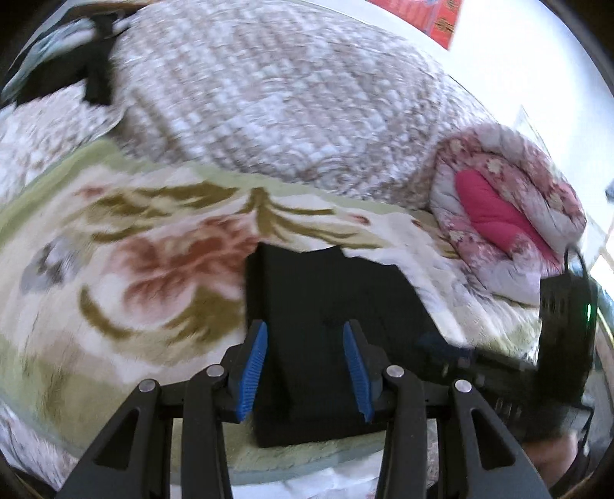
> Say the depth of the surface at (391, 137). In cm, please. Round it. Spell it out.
forty-nine centimetres
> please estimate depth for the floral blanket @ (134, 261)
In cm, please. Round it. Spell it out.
twenty-two centimetres
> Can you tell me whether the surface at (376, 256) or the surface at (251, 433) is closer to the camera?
the surface at (251, 433)
